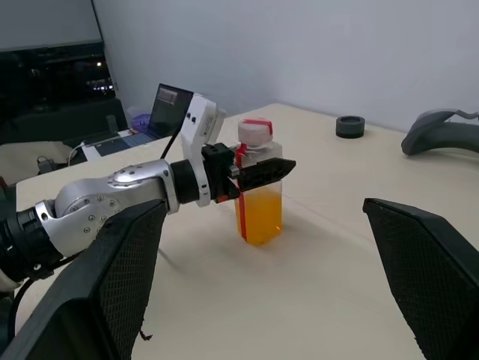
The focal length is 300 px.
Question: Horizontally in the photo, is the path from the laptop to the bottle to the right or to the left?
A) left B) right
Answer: B) right

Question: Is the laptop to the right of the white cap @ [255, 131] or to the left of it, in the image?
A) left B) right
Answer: A) left

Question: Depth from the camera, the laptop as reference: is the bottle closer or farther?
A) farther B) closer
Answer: B) closer

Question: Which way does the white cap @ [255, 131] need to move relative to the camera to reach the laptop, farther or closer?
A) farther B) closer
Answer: A) farther

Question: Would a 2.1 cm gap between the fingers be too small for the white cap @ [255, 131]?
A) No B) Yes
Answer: B) Yes

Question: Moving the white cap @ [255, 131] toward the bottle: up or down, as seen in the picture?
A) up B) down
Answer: B) down

